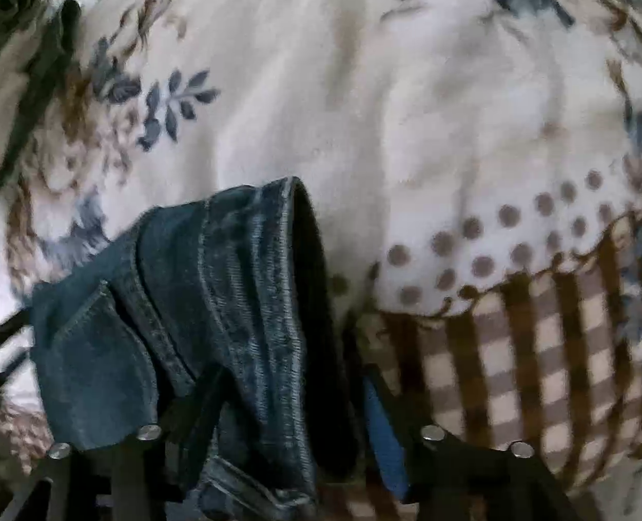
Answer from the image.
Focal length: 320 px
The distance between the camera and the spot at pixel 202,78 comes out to 7 in.
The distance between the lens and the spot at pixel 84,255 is 9 in.
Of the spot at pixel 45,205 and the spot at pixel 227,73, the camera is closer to the spot at pixel 227,73.
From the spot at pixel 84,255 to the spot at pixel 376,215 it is 10 in.
